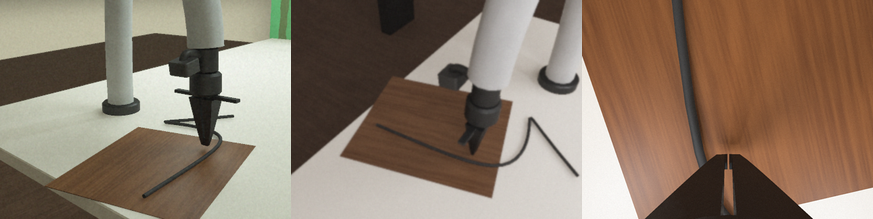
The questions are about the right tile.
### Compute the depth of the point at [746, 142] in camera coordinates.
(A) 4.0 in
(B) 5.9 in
B

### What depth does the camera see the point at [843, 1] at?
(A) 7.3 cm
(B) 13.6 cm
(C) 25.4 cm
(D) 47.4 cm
B

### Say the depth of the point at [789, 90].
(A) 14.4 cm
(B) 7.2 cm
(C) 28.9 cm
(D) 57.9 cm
A

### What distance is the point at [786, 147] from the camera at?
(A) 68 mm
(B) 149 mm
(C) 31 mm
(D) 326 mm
B

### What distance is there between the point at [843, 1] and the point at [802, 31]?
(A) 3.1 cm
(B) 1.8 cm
A

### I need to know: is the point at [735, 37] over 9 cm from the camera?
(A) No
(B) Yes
B

